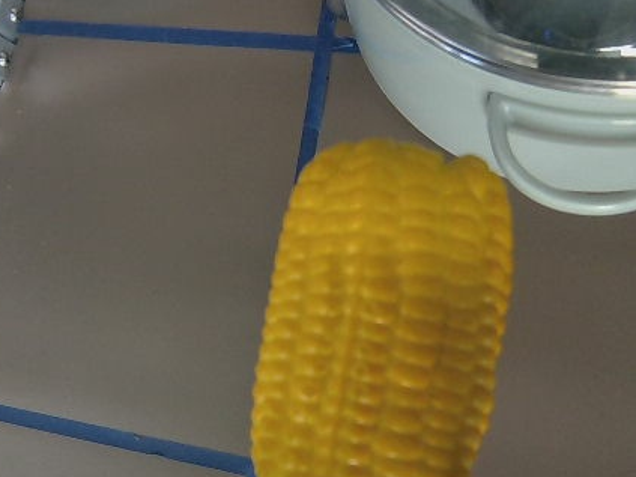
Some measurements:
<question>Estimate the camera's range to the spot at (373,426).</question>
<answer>13.0 centimeters.</answer>
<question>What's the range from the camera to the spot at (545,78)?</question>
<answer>23.8 centimeters.</answer>
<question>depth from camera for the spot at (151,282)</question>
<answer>40.9 centimeters.</answer>
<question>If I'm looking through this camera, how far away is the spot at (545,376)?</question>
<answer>34.7 centimeters.</answer>
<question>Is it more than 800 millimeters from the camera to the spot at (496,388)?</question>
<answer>No.</answer>
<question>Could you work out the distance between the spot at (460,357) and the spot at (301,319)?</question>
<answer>3.2 centimeters.</answer>
